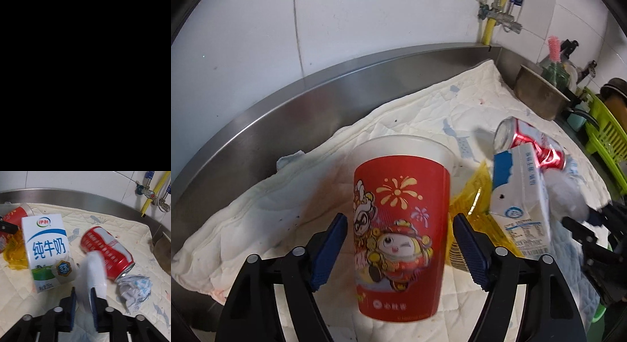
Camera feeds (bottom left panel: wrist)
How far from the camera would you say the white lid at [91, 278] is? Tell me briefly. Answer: 109 millimeters.
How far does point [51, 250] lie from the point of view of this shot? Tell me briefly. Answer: I'd estimate 134 millimeters.
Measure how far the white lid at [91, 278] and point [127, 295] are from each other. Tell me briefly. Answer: Roughly 79 millimeters.
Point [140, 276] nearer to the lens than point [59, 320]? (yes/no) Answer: no
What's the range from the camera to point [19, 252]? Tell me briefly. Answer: About 149 millimeters from the camera.
